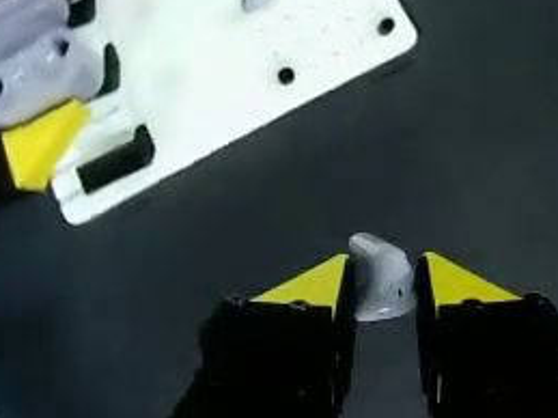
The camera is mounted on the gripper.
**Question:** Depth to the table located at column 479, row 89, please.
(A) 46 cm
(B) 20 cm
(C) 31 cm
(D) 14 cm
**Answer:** C

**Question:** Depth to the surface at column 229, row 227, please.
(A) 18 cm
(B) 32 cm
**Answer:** B

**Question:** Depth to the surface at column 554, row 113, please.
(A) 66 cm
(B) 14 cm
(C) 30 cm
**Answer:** C

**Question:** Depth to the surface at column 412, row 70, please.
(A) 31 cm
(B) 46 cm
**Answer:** A

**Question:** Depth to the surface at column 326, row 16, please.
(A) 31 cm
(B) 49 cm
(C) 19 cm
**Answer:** A

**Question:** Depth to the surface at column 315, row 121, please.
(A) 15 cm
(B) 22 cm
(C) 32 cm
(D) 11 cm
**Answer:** C

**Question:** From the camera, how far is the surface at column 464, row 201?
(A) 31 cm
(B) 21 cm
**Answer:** A

